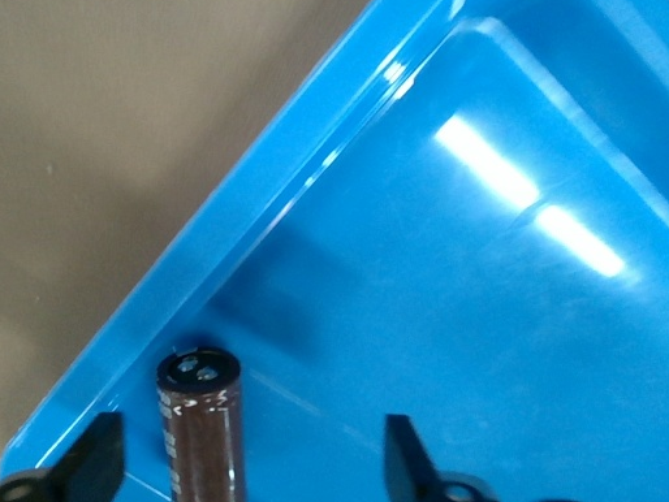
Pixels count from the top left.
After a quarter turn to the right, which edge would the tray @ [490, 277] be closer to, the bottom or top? Bottom.
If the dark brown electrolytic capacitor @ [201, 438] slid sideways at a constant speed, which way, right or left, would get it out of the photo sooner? Left.
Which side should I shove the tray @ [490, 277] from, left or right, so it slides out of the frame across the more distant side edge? Right.
